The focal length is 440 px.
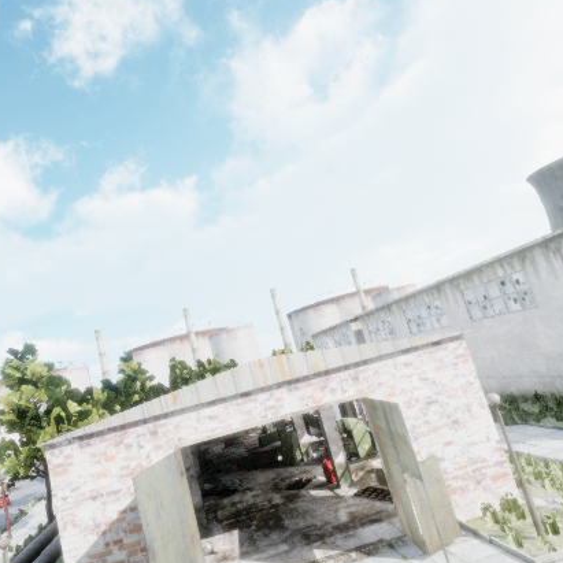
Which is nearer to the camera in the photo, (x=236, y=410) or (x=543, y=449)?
(x=236, y=410)

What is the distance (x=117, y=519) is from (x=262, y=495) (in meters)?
9.45

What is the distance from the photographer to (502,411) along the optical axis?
25.2 m

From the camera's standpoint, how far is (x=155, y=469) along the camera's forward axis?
33.0 feet

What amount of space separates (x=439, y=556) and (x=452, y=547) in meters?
0.56

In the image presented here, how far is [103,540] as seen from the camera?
35.5ft

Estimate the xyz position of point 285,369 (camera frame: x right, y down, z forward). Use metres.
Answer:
(0.03, 2.58, 12.61)

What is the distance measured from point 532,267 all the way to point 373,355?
15095 millimetres

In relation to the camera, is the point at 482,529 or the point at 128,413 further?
the point at 482,529

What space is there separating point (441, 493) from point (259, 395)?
5.30 meters

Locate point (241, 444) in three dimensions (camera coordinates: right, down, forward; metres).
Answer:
(-3.25, 12.67, 33.10)

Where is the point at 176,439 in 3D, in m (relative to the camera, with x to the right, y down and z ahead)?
(-3.00, 4.44, 11.78)

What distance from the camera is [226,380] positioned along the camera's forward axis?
40.0 ft

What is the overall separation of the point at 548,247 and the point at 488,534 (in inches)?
617

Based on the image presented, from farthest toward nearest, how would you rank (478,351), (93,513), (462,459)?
(478,351) → (462,459) → (93,513)

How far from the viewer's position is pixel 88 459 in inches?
441

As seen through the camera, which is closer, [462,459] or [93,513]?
[93,513]

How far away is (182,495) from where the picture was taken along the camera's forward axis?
435 inches

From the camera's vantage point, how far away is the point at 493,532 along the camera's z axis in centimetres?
1193

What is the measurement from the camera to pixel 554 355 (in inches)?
952

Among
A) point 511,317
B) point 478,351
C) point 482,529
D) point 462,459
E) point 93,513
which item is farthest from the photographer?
point 478,351

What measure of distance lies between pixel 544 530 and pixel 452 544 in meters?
2.11

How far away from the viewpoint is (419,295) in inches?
1368
